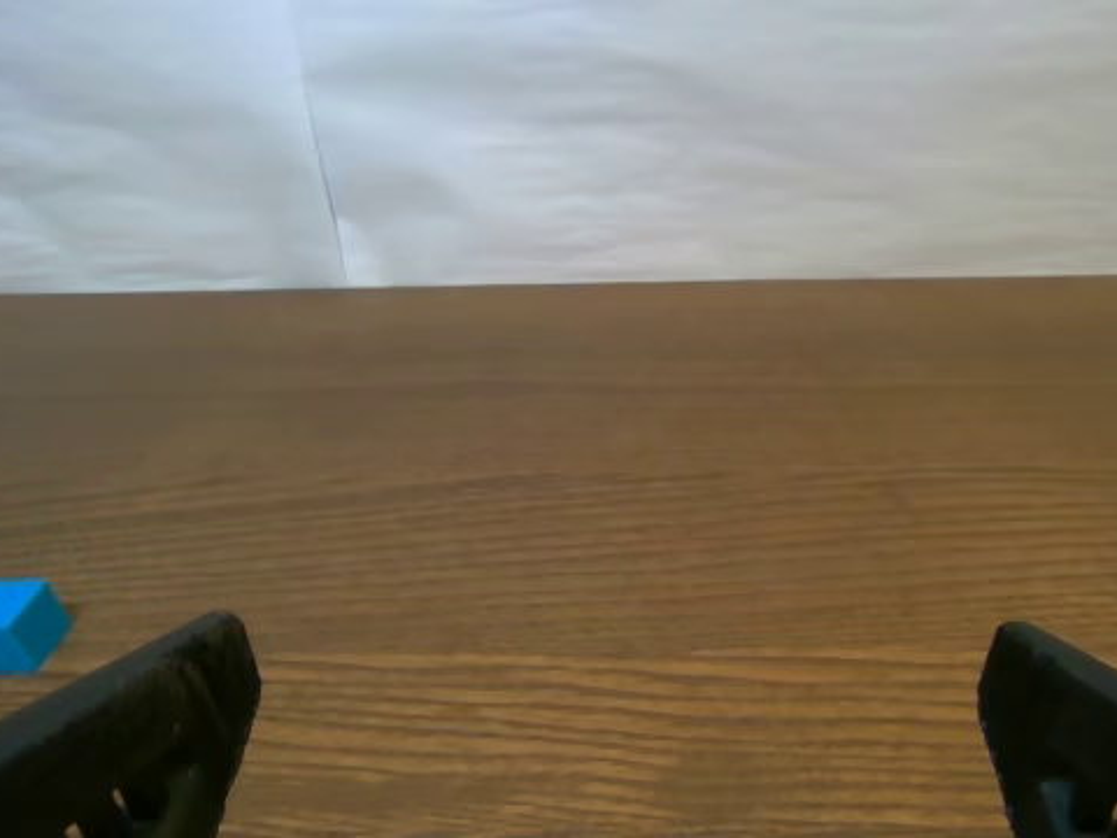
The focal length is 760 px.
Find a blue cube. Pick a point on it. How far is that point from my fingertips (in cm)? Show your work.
Where the fingertips would meet: at (615, 661), depth: about 9.9 cm
Blue cube: at (8, 627), depth: about 29.9 cm
Ahead = object depth - fingertip depth = 29.9 - 9.9 = 20.0 cm
Right of the fingertips: about -24.0 cm
Down from the fingertips: about 4.9 cm
Distance = sqrt(ahead^2 + right^2 + down^2) = sqrt(20.0^2 + (-24.0)^2 + 4.9^2) = 31.6 cm
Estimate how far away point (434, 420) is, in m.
0.461
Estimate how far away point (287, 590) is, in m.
0.345
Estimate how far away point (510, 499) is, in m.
0.396
